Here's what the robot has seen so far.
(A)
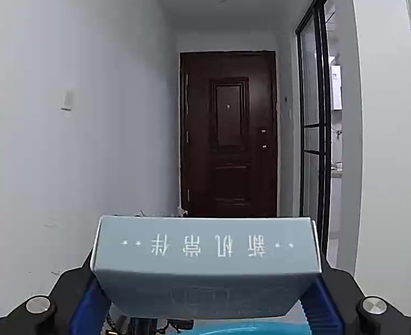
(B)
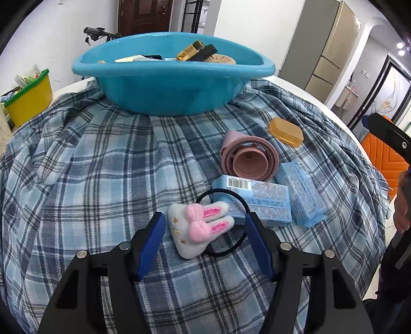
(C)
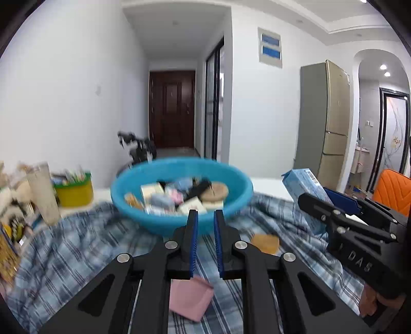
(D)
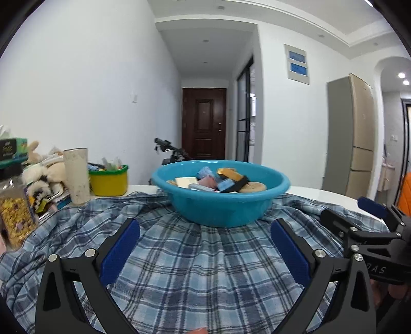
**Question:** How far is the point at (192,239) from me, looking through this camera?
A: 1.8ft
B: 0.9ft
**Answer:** B

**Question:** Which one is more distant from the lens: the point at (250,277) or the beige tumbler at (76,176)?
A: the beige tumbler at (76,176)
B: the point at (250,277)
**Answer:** A

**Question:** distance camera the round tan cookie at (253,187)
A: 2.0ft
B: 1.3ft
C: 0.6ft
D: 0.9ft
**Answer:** B

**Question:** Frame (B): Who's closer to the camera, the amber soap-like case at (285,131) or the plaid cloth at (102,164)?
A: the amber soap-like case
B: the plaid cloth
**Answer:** B

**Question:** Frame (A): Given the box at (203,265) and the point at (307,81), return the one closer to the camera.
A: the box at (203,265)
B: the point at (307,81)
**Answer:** A

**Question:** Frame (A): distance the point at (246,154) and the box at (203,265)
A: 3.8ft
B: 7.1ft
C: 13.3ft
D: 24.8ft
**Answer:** C

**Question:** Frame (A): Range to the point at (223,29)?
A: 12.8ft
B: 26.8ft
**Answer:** A

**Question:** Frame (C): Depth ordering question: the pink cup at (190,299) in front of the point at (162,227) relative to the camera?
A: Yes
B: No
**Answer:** A

